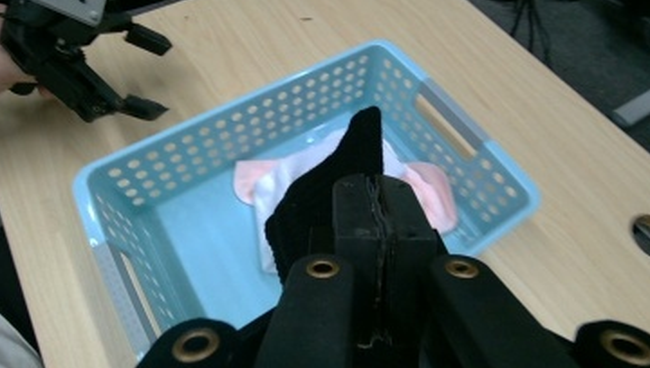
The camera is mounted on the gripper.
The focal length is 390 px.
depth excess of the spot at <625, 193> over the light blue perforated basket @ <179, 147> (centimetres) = 7.1
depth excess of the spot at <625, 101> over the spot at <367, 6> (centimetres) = 77.6
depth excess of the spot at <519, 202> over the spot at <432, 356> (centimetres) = 23.5
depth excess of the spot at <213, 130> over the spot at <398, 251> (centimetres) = 25.5
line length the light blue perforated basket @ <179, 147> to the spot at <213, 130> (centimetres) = 3.1
